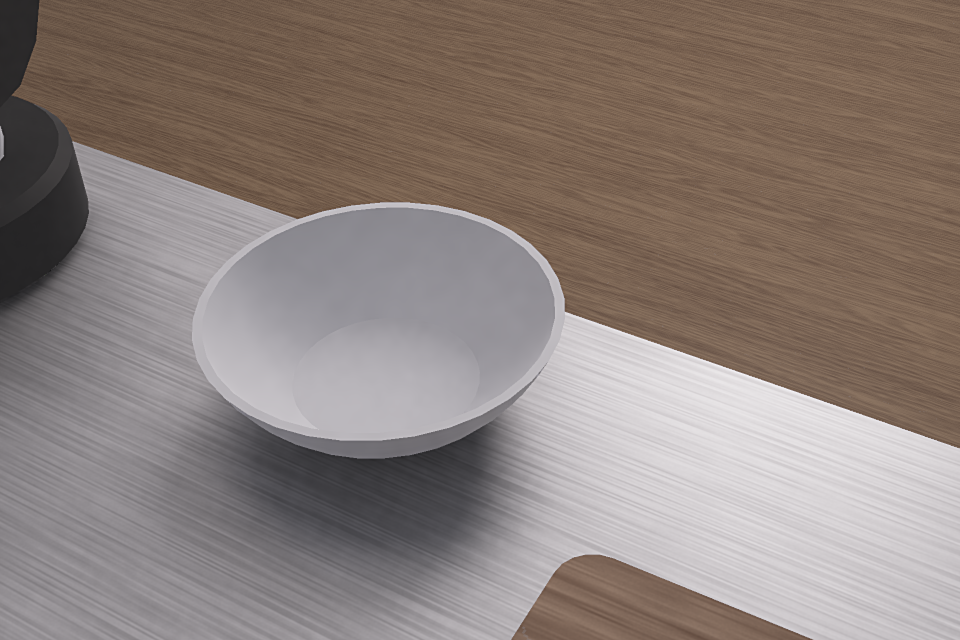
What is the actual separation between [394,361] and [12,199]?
0.14 m

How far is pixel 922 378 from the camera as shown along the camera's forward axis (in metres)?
1.42

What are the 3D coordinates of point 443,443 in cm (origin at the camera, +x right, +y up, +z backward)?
(-1.0, -3.5, -35.6)

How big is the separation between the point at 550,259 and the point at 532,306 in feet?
3.98

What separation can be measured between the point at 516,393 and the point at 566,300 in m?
1.19

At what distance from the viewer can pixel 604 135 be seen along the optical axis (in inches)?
72.11

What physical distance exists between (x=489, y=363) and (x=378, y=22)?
1.81 meters

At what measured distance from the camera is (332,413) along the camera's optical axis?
39.0 centimetres

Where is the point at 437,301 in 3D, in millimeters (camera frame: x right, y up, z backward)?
(-14, 6, -424)

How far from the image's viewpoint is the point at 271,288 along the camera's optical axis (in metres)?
0.41

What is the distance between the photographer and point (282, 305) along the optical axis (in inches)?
16.32

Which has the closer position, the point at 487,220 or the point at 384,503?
the point at 384,503

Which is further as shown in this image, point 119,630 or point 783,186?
point 783,186

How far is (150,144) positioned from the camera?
6.049ft

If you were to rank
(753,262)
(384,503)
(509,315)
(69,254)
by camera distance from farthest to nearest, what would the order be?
(753,262)
(69,254)
(509,315)
(384,503)

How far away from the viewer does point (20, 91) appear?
1.97m

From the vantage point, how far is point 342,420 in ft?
1.27
